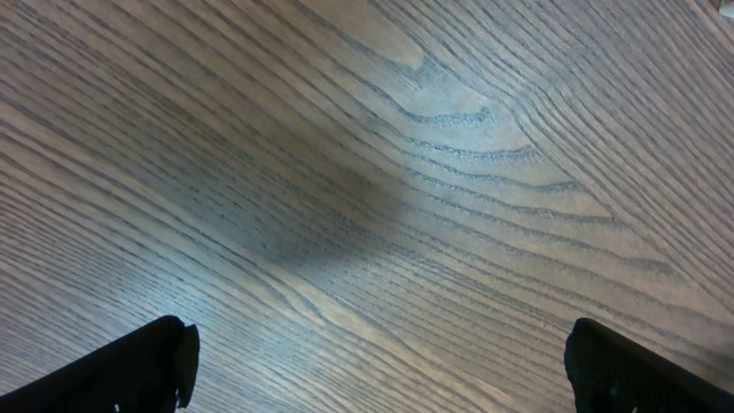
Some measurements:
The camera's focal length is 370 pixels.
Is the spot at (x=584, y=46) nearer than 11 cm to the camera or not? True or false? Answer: false
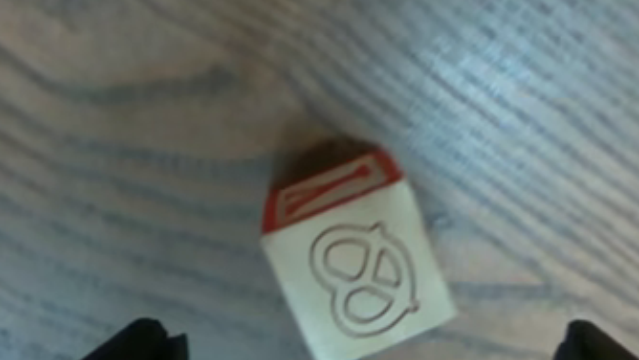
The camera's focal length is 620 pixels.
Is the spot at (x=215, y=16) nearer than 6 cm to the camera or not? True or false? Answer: false
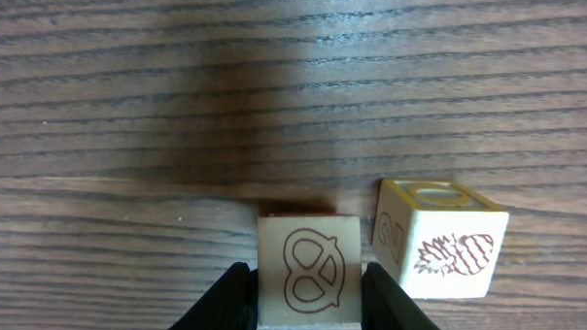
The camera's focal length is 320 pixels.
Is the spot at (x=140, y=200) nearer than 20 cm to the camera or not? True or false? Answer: true
